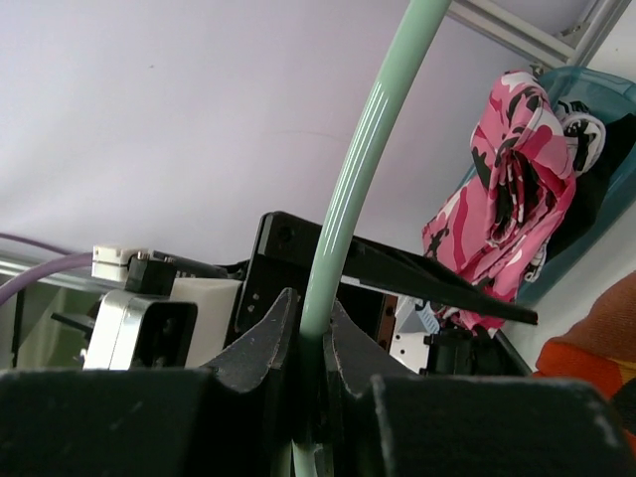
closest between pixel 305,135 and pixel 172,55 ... pixel 172,55
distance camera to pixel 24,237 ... 71.3 cm
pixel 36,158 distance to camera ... 64.5 cm
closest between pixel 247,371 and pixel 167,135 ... pixel 247,371
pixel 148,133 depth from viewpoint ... 65.3 cm
